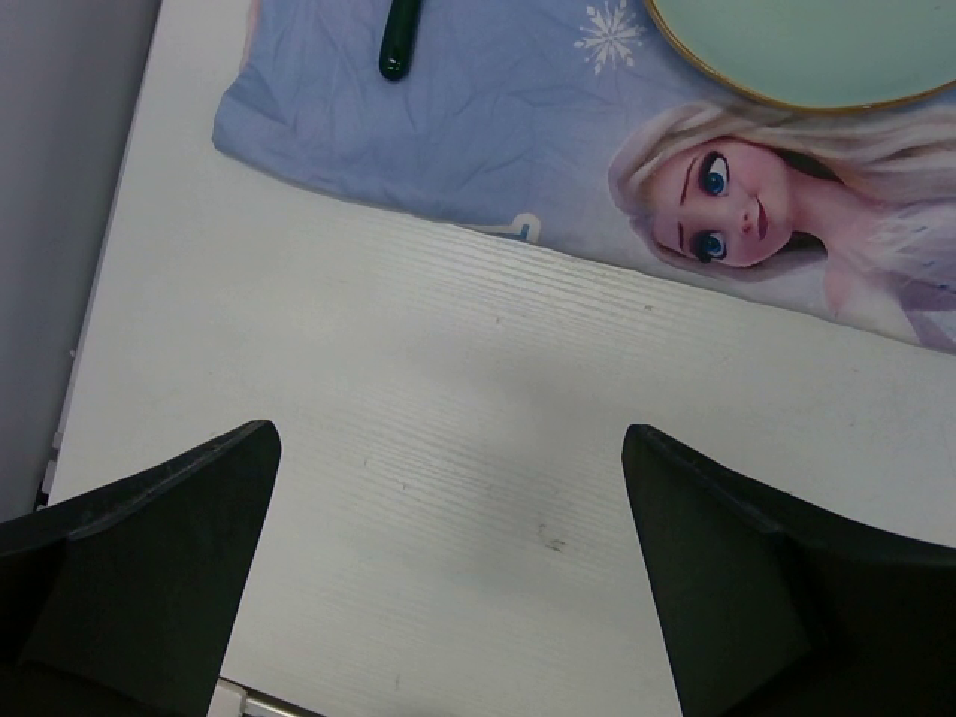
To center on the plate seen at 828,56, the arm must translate right.
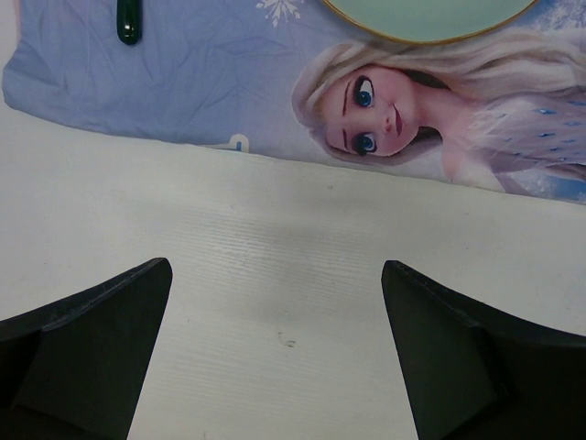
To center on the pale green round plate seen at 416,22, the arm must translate right.
